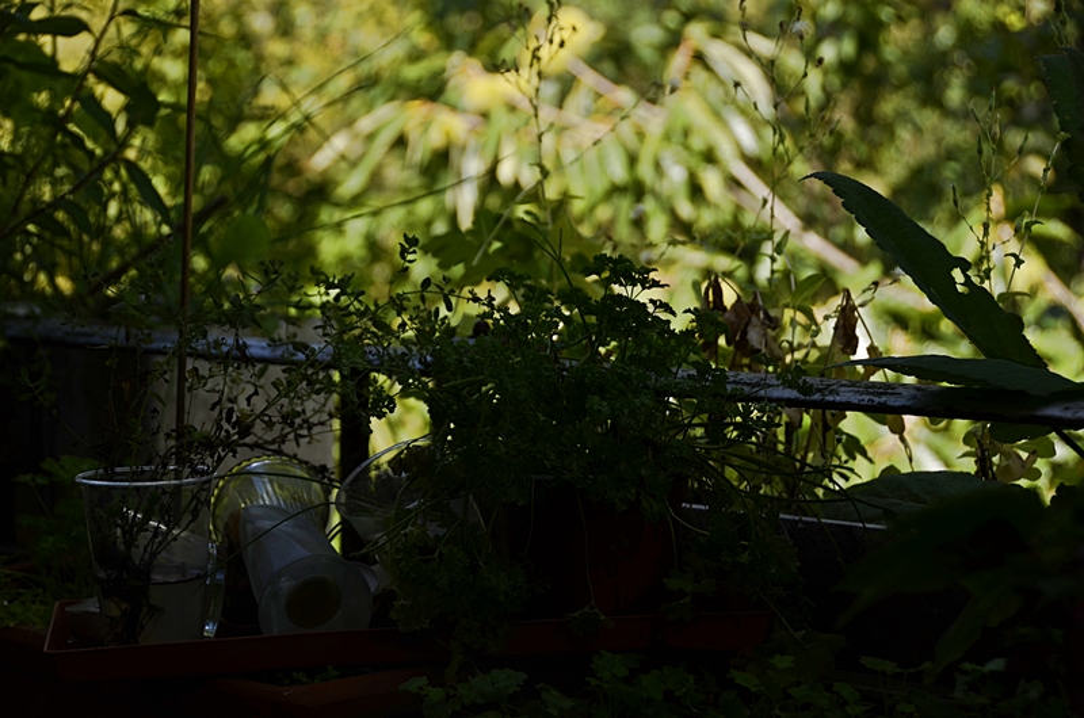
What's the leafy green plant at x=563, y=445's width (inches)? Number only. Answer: 12.4
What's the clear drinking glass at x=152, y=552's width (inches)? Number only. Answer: 3.1
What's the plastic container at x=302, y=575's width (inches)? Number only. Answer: 3.0
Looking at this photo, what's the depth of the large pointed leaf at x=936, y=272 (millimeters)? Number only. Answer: 1029
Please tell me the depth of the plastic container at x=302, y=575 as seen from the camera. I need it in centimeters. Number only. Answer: 109.2
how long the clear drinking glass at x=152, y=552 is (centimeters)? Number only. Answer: 11.8
